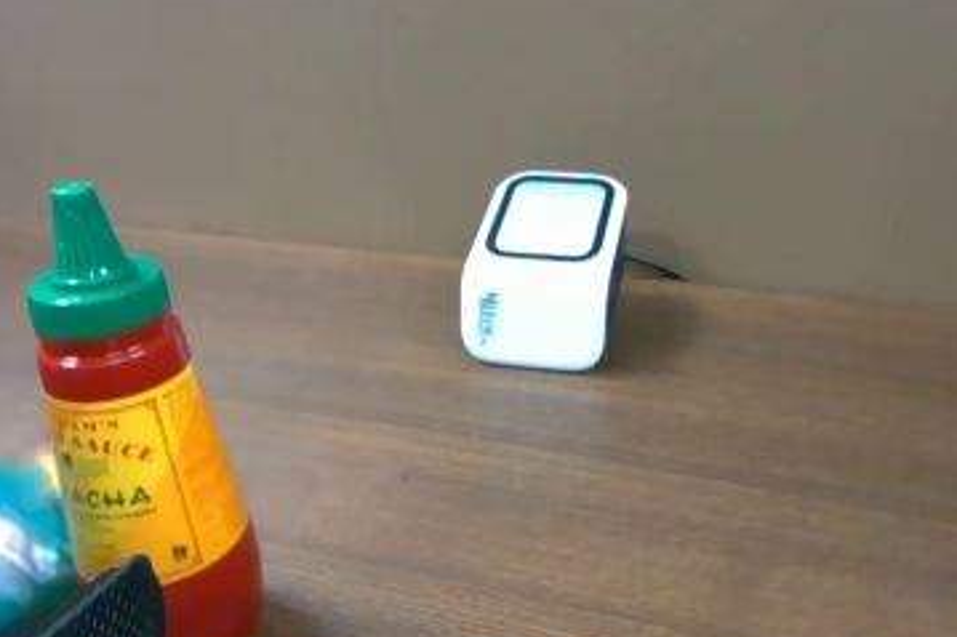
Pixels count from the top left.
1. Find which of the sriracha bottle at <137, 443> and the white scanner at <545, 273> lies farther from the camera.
white scanner
